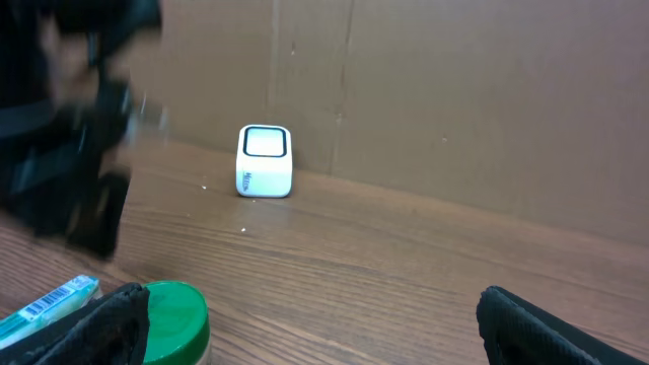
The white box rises 3.4 in from the table.
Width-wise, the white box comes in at 3.4 in.
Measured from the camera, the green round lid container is 7.6 in away.
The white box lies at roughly 20.9 in from the camera.
